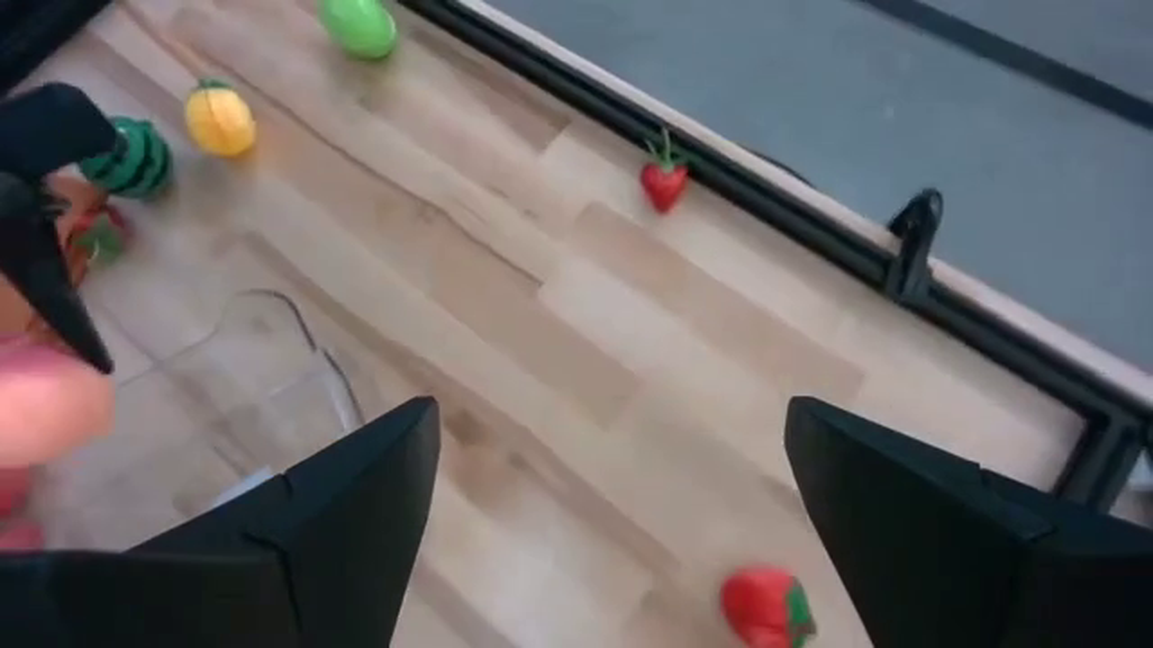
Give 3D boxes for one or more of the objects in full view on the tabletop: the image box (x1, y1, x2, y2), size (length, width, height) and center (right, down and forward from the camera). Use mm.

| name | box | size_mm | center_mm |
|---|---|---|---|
| red toy strawberry | [640, 130, 688, 214] | [51, 32, 28] | [60, -105, 417] |

